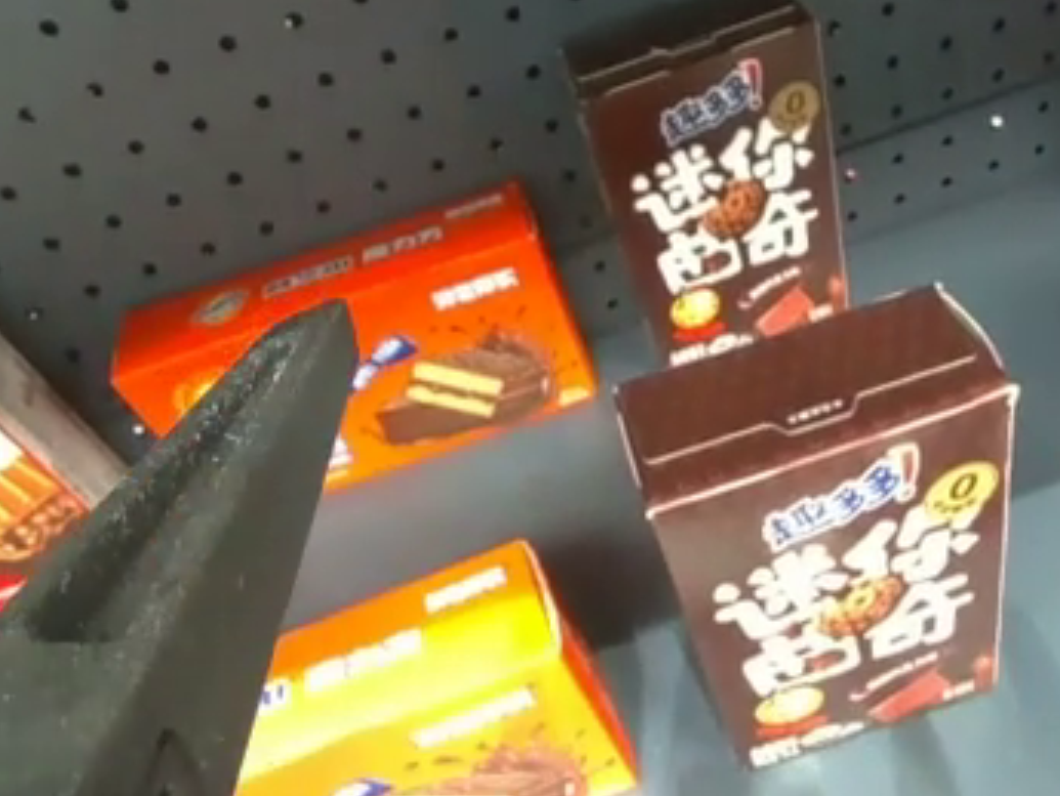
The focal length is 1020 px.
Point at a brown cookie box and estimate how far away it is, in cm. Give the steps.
Location: (828, 536)
Endpoints: (673, 582), (1009, 472)
Size in the image = √((1009 − 673)² + (582 − 472)²) = 354 px
Real size ≈ 8.9 cm
Distance = focal length × real size ÷ size in the image = 1020 × 8.9 ÷ 354 = 25.6 cm
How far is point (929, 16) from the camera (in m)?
0.429
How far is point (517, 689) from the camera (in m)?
0.270
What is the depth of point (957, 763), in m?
0.325
